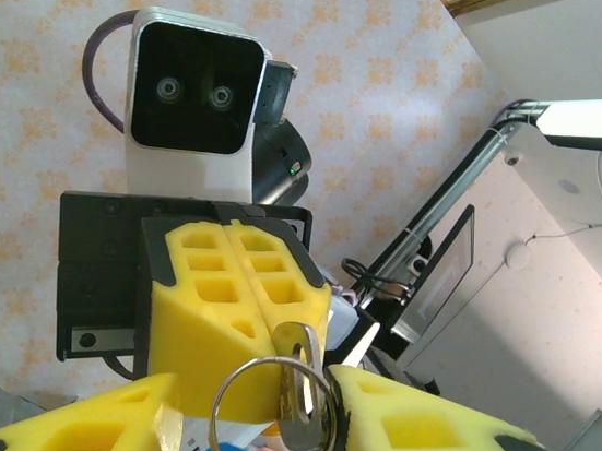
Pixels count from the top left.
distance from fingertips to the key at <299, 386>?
13 mm
